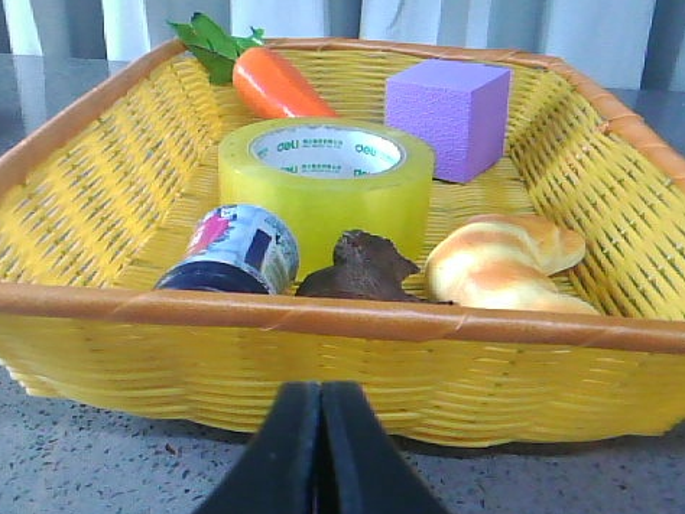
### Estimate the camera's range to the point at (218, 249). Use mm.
The camera is 260 mm from the point at (218, 249).

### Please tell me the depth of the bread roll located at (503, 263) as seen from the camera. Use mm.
Maybe 273 mm.

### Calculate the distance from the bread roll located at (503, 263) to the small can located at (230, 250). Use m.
Roughly 0.103 m.

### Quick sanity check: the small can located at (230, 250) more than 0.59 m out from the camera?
no

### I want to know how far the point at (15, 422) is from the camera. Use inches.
Close to 10.6 in.

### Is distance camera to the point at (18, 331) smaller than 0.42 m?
yes

